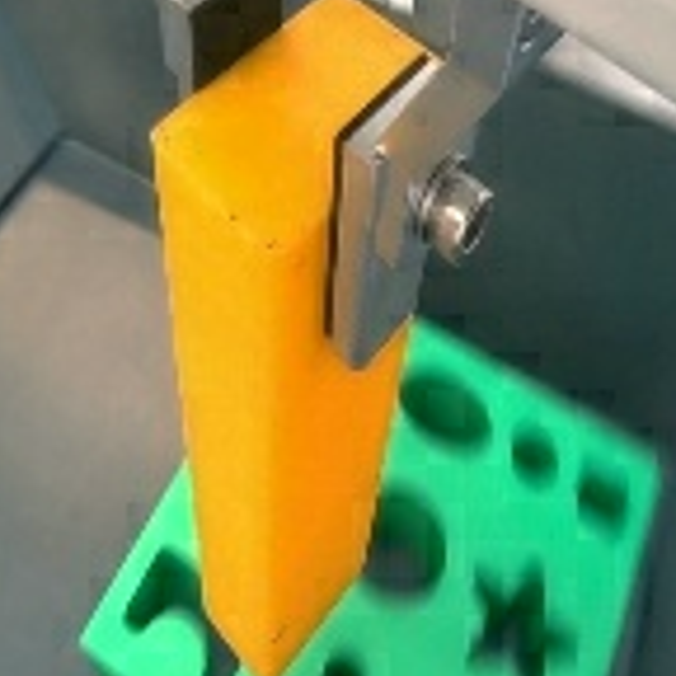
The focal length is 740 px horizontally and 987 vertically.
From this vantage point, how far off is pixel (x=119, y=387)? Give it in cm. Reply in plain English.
Depth: 48.1 centimetres.
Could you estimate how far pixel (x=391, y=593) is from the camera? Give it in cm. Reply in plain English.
About 42.4 centimetres.
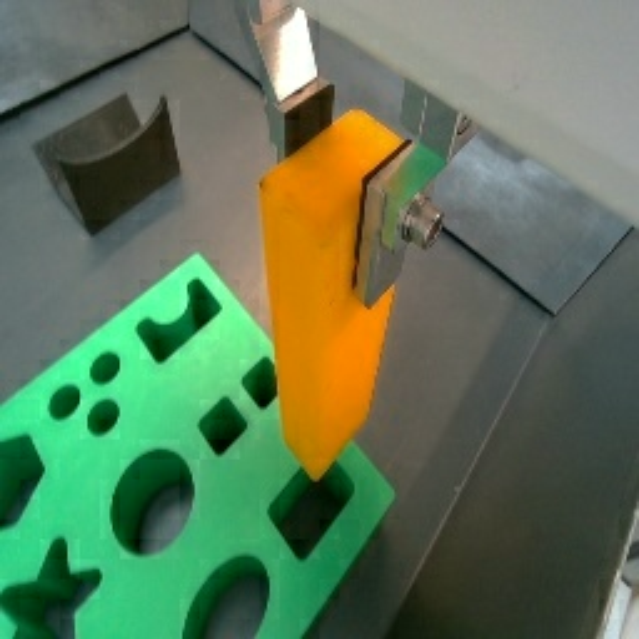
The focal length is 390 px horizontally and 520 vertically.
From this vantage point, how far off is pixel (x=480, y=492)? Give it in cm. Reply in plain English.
Depth: 28.8 centimetres.
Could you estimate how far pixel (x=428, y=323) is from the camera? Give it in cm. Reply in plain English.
About 39.0 centimetres.
